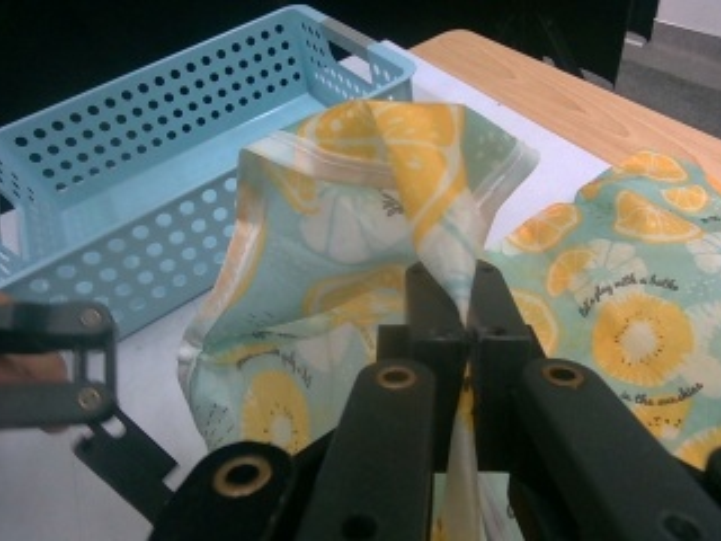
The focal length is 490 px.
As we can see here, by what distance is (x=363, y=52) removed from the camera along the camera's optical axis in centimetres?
37.0

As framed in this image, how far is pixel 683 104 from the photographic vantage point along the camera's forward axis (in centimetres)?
132.2

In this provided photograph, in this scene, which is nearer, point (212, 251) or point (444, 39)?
point (212, 251)

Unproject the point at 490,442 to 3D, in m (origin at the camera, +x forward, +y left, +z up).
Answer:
(0.077, -0.021, -0.028)

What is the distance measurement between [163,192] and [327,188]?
35.2 centimetres

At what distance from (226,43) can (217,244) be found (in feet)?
0.733

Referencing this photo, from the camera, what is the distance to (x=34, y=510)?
27.5 centimetres

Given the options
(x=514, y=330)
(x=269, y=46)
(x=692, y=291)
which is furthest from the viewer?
(x=269, y=46)

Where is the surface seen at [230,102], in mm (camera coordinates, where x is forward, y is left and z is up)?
(477, 122, 160)

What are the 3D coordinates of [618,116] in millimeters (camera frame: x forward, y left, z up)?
(402, -222, 133)

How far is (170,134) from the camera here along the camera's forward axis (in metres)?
0.469

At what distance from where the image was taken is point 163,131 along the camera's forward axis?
18.24 inches

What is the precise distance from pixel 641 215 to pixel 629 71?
155.2cm

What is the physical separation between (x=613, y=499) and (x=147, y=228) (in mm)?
292

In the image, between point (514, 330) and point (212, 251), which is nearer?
point (514, 330)

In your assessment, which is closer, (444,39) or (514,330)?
(514,330)

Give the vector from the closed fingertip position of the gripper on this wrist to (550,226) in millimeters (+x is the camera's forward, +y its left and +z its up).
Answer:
(169, -93, 34)

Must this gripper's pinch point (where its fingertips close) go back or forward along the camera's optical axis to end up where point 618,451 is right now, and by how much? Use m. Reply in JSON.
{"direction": "back", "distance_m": 0.057}

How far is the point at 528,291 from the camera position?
0.269m

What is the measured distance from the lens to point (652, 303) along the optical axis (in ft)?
0.746

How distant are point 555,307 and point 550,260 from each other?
0.096ft

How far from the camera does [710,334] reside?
0.210m

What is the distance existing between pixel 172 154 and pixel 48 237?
132 millimetres

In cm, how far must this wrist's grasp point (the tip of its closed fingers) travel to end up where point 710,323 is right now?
17.6

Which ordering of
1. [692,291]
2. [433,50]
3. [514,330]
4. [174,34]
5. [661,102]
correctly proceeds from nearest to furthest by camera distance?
[514,330] → [692,291] → [433,50] → [174,34] → [661,102]

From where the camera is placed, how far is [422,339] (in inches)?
3.13

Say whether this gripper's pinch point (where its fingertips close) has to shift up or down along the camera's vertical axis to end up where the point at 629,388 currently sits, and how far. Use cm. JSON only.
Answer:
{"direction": "down", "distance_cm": 4.7}
